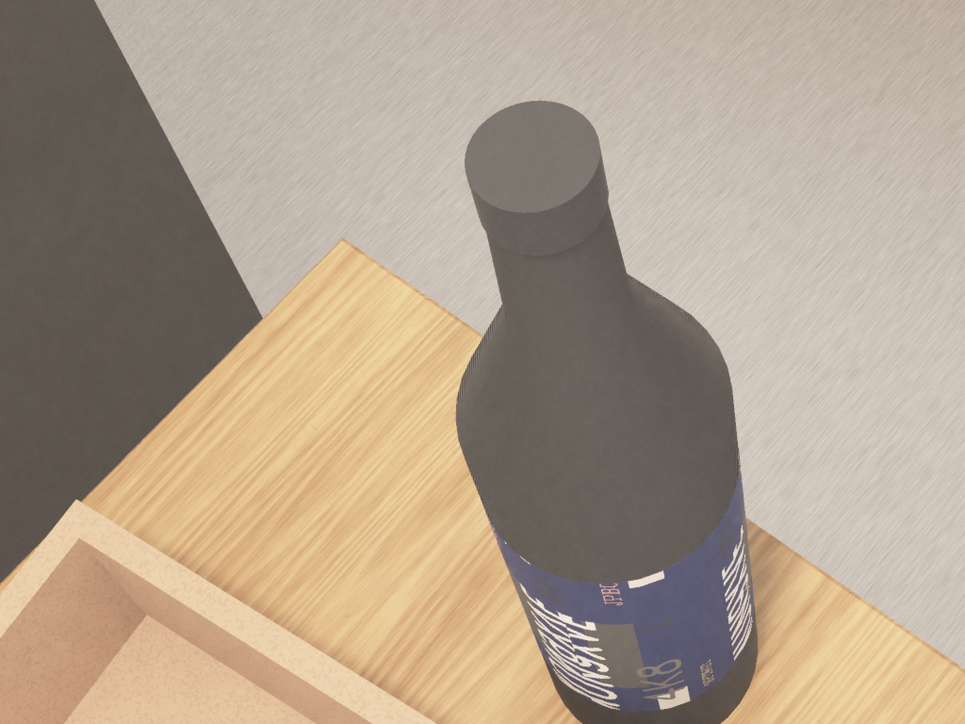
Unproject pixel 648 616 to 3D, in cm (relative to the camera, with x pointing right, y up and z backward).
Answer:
(4.9, -7.4, -52.9)

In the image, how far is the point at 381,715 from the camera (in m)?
0.578

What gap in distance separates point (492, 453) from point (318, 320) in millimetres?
282

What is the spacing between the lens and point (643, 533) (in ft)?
1.578

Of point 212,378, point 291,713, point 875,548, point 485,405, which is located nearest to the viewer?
point 485,405

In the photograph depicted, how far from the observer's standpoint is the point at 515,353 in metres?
0.450

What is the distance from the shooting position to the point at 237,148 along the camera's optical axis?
2.016 meters

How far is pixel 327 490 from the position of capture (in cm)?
70.7

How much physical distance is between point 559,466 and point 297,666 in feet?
0.548

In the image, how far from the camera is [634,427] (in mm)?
458

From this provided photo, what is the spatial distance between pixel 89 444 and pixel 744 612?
0.487m

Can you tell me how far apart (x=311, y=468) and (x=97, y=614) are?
10.3 centimetres

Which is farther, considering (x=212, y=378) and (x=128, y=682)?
(x=212, y=378)

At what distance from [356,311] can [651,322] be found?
12.05 inches

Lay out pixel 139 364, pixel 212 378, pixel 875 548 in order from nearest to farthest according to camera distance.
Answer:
pixel 212 378, pixel 139 364, pixel 875 548

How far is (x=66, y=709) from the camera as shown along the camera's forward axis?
0.671m

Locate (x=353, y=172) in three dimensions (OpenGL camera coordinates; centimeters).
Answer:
(-14.0, 20.6, -197.2)

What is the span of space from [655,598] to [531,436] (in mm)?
84

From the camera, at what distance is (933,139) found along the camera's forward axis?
186.8 centimetres

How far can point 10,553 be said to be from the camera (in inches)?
38.21

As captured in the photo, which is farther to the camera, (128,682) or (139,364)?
(139,364)

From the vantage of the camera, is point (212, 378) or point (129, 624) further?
point (212, 378)

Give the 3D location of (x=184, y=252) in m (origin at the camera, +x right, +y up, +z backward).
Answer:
(-0.156, 0.057, -0.945)
